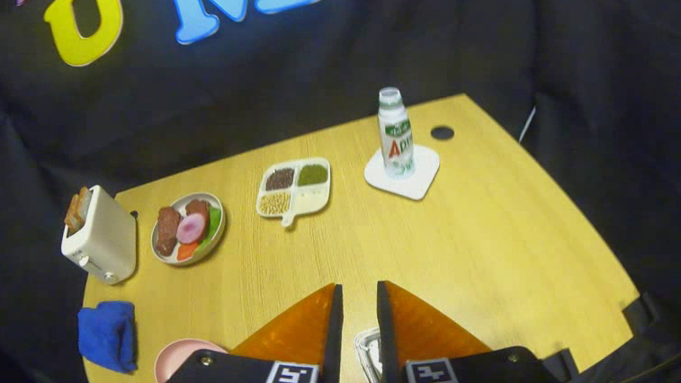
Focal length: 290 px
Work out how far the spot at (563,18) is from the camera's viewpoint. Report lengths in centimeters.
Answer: 40.6 cm or so.
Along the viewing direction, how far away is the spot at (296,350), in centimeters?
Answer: Roughly 8.7 cm from the viewpoint.
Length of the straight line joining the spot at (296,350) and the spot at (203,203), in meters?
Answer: It's about 0.581 m.
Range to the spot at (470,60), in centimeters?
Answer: The camera is 63.4 cm from the spot at (470,60).
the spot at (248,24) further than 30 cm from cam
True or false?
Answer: true
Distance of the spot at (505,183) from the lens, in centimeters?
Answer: Somewhere near 48.7 cm.
